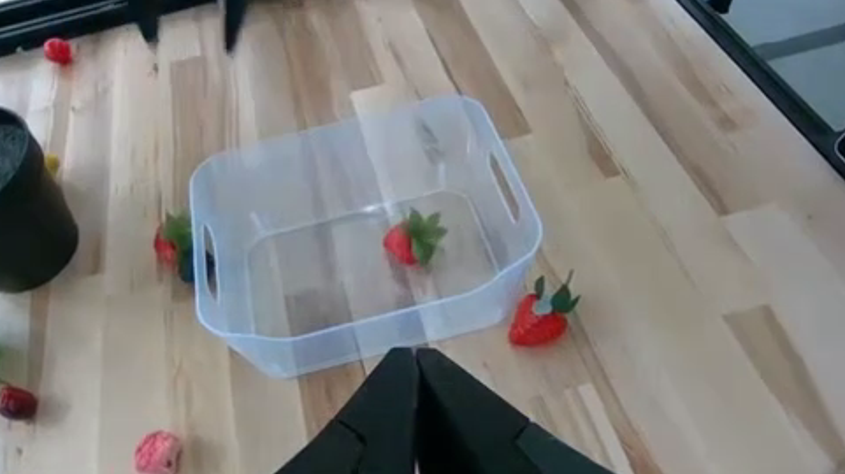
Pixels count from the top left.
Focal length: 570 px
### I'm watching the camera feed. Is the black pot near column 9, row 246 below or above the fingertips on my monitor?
In the image, the black pot near column 9, row 246 is above the fingertips.

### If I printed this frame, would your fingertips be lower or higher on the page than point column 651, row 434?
In the frame, the fingertips appear higher than point column 651, row 434.

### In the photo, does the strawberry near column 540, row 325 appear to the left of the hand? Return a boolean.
False

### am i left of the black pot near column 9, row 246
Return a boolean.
False

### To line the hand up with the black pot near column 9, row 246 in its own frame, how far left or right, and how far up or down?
The sideways and vertical offset from the gripper's axis to the black pot near column 9, row 246 is 258 mm left and 55 mm down.

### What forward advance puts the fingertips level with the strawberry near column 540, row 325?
About 218 mm along the axis.

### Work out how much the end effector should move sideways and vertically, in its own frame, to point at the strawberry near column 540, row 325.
The gripper should go 91 mm right and 88 mm down.

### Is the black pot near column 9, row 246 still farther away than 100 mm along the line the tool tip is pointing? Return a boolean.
True

